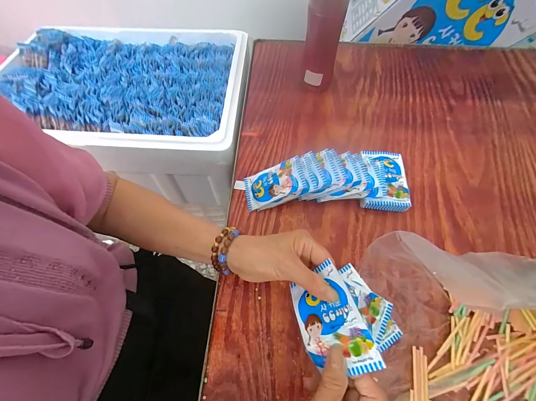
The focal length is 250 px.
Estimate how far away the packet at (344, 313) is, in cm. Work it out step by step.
Edges: (318, 265), (371, 372)
Actual span ≈ 12.0 cm
Span in the image = sqrt((371 - 318)^2 + (372 - 265)^2) = 119 px
Distance = focal length * actual span / span in the image = 250 * 12.0 / 119 = 25.2 cm
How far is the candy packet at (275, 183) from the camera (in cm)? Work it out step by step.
Edges: (245, 197), (303, 174)
Actual span ≈ 10.1 cm
Span in the image = sqrt((303 - 245)^2 + (197 - 174)^2) = 62 px
Distance = focal length * actual span / span in the image = 250 * 10.1 / 62 = 40.7 cm
